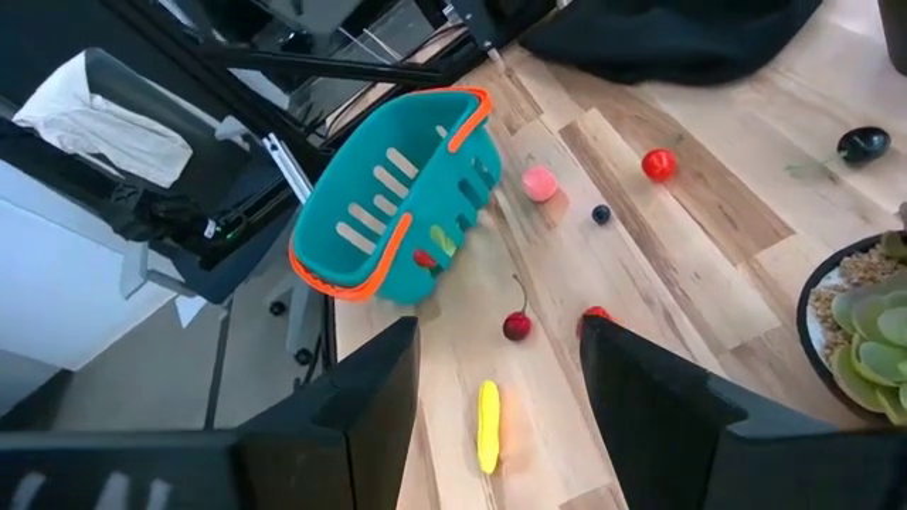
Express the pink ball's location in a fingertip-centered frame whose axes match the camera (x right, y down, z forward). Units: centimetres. (6.2, -8.8, 31.9)
